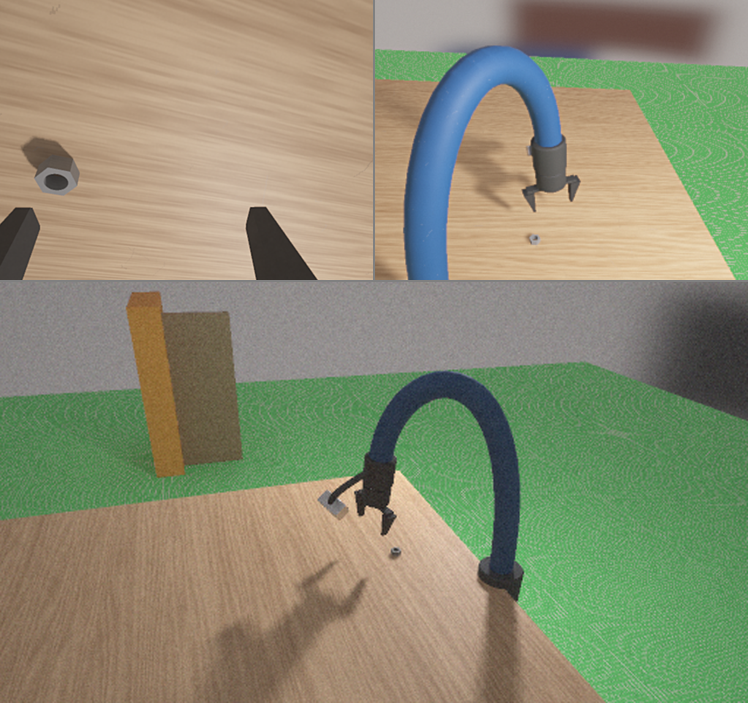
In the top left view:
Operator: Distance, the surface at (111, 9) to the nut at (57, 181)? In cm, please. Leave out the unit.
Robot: 10.0
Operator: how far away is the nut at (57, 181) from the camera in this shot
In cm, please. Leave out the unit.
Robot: 16.7
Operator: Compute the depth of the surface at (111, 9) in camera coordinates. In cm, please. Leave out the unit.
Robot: 11.7
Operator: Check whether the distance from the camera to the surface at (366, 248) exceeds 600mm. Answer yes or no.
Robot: no
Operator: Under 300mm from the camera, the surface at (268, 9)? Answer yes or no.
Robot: yes
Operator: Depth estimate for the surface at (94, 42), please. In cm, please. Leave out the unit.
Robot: 12.4
